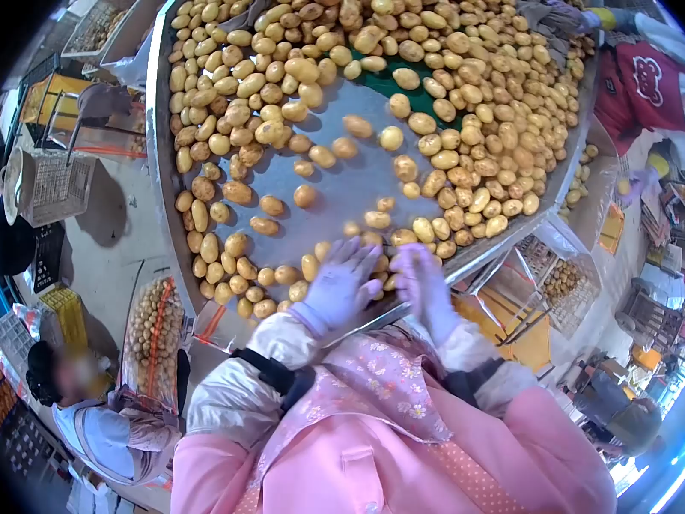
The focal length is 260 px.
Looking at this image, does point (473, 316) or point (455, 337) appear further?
point (473, 316)

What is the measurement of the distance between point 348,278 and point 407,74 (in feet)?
1.272

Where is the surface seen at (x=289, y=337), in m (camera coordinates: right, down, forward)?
(-0.076, 0.112, 0.352)

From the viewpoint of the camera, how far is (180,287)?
45.1cm

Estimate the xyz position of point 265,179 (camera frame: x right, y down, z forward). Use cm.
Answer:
(-15.0, -14.9, 47.7)

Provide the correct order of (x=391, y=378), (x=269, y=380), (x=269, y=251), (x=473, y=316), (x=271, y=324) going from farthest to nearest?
(x=473, y=316) > (x=269, y=251) > (x=271, y=324) > (x=269, y=380) > (x=391, y=378)

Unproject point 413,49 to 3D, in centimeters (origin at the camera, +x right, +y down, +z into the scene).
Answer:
(12.5, -40.0, 37.1)

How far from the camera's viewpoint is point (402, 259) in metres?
0.410

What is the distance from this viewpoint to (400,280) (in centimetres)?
42.1

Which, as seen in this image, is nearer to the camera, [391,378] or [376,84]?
[391,378]

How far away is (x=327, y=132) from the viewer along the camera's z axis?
455 mm

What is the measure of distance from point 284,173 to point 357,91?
21.5 centimetres

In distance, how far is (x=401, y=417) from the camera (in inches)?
8.66

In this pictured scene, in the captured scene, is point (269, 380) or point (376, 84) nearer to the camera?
point (269, 380)

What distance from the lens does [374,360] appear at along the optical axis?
1.101 ft

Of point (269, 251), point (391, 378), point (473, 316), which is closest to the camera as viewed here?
point (391, 378)

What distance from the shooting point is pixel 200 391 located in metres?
0.260

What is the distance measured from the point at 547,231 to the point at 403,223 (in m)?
0.462

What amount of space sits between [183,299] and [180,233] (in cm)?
13.2

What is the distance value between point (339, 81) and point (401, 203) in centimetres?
27.9

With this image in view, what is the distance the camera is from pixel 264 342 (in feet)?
1.094

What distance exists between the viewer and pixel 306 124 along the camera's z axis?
446 millimetres

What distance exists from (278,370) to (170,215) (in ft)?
1.140
